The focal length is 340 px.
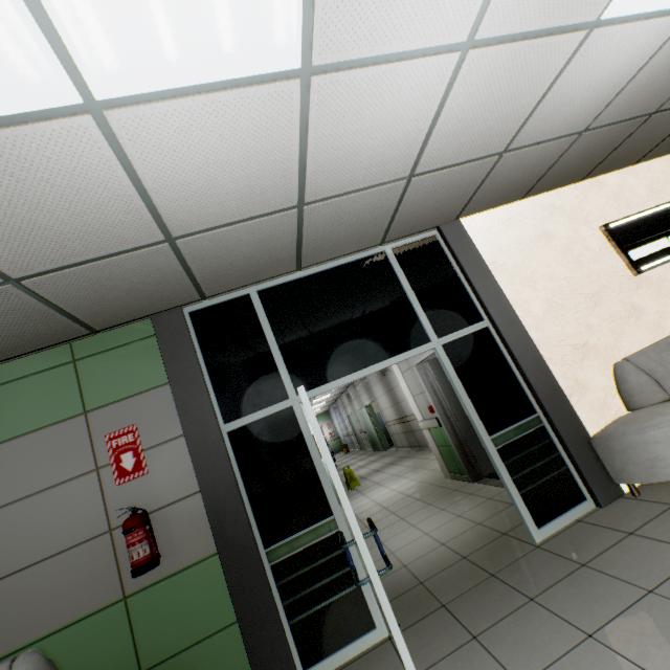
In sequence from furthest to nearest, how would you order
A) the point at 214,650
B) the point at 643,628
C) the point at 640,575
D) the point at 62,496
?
the point at 62,496, the point at 214,650, the point at 640,575, the point at 643,628

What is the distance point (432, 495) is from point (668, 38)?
5.95m

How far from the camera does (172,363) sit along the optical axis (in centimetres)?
313

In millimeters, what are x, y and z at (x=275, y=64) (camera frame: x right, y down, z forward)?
(-285, -1302, 1612)

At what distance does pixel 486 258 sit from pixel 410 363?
2.64m

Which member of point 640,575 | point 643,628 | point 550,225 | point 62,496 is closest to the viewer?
point 643,628

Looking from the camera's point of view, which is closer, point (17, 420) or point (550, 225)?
point (17, 420)

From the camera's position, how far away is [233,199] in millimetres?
2295

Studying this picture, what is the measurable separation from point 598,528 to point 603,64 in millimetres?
3733

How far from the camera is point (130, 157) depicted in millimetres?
1742

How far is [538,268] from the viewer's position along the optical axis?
3.98m

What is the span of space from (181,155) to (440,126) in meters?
1.80

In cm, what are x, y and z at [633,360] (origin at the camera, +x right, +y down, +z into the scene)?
(314, 27, 352)

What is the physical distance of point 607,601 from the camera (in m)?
2.11

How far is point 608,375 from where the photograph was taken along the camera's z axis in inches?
143

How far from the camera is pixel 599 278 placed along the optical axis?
13.3 ft

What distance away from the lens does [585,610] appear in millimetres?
2107

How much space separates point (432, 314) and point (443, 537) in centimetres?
264

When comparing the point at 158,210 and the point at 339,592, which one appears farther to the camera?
the point at 339,592

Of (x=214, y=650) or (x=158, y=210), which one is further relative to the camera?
(x=214, y=650)

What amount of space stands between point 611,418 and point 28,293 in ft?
17.3

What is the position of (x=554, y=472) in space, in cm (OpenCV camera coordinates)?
(215, 135, 329)

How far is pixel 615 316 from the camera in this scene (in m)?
3.89
